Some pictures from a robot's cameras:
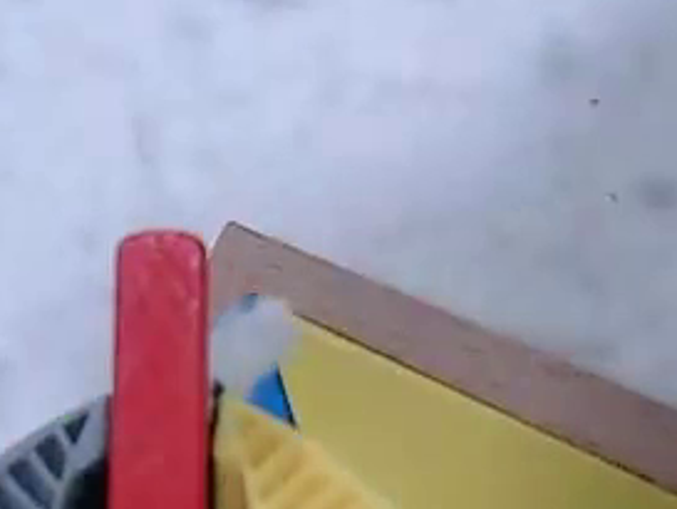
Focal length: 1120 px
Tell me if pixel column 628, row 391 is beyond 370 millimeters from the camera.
no

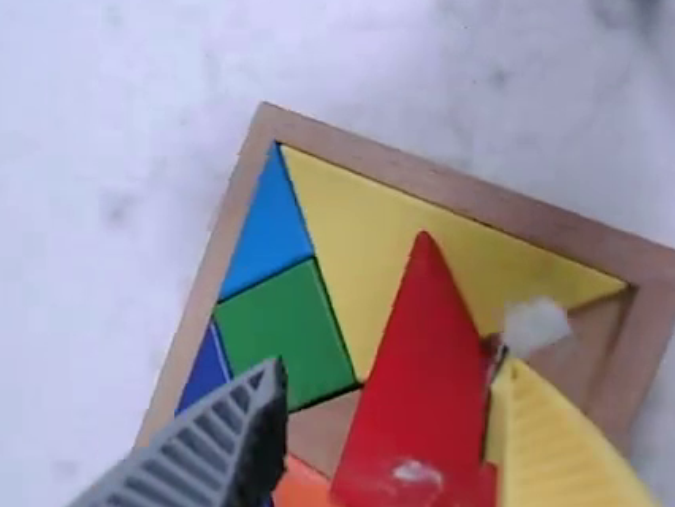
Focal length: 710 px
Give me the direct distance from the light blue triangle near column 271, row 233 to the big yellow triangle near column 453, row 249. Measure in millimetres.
53

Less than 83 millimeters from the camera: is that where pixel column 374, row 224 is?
no

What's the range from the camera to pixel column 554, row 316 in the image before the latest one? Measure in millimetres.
173

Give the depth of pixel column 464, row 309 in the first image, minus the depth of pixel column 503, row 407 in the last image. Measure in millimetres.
57

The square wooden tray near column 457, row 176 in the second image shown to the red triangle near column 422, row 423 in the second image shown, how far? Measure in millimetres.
62

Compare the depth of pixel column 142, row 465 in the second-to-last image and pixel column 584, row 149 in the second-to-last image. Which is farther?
pixel column 584, row 149 in the second-to-last image

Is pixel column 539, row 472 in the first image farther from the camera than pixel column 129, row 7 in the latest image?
no

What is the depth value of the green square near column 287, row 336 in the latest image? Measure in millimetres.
195

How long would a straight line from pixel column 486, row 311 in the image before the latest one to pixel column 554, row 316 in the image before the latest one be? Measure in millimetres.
10

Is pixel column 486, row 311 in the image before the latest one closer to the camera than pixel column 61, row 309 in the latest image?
yes

